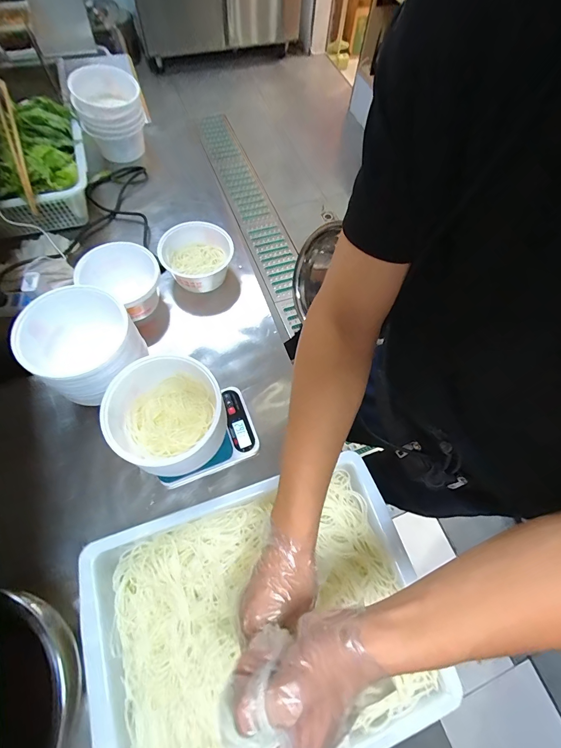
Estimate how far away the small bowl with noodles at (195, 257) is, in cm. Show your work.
Endpoints: (157, 255), (233, 255)
Actual span: about 17.9 cm
Span in the image = 233 - 157 = 76 px
Focal length: about 330 px
Depth = focal length * actual span / span in the image = 330 * 17.9 / 76 = 77.7 cm
